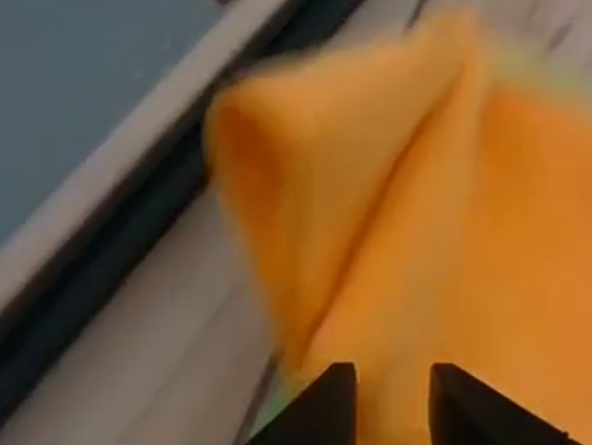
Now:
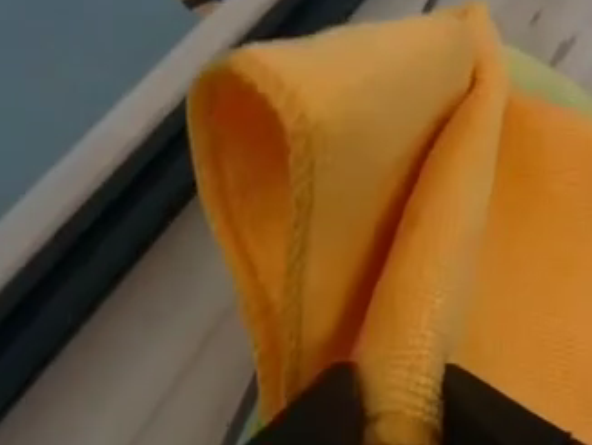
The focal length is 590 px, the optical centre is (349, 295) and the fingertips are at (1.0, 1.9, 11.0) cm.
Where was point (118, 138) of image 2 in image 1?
[136, 140]
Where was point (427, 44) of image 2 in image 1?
[403, 66]
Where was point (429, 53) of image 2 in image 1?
[404, 74]
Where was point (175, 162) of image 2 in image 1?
[190, 154]
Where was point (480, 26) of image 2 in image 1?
[461, 35]
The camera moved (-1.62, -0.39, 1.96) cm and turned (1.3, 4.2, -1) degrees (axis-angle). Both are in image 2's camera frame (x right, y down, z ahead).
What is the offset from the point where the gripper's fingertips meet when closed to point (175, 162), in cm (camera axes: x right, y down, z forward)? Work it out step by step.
In image 1: (190, 154)
Lens distortion: small
With the camera's turn undone = (190, 154) rotated by (-1.3, -4.2, 1) degrees = (146, 162)
Shift in x = 146 − 175 = -29 px
Pixels from centre = 146 − 349 = -203 px
Depth = (focal length × move right − pixels from centre × move ahead) ÷ shift = (590 × (-1.62) − (-203) × 1.96) ÷ (-29) = (-955.8 − (-397.88)) ÷ (-29) = -557.92 ÷ (-29) = 19.2 cm
Right of the camera = (x − centre x) × depth ÷ focal length = (175 − 349) × 19.2 ÷ 590 = -5.7 cm
Down from the camera = (y − centre y) × depth ÷ focal length = (162 − 295) × 19.2 ÷ 590 = -4.3 cm
Offset = (right, down, depth) − fingertips = (-5.7, -4.3, 19.2) − (1.0, 1.9, 11.0) = (-6.7, -6.2, 8.2) cm
Between the fingers? no
